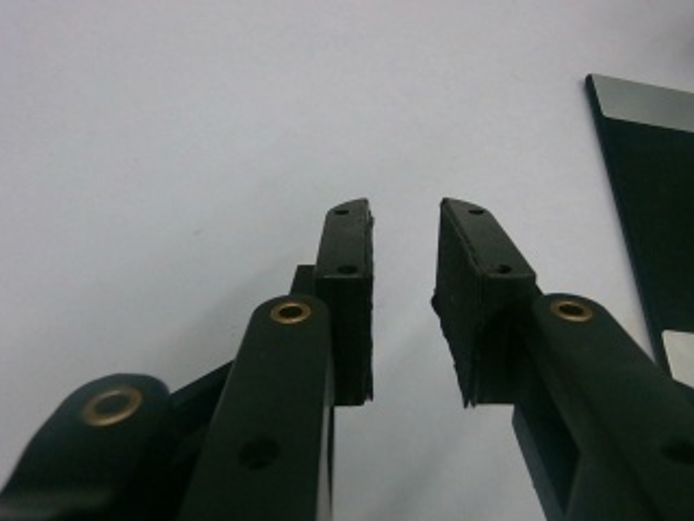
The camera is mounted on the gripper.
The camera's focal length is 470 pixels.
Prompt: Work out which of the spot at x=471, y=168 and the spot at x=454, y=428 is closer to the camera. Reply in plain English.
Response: Of the spot at x=454, y=428 and the spot at x=471, y=168, the one nearer the lens is the spot at x=454, y=428.

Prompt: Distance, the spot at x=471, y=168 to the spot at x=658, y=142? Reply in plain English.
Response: From the spot at x=471, y=168 to the spot at x=658, y=142 it is 93 millimetres.

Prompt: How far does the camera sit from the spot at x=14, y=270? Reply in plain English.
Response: The camera sees the spot at x=14, y=270 at a depth of 141 millimetres.

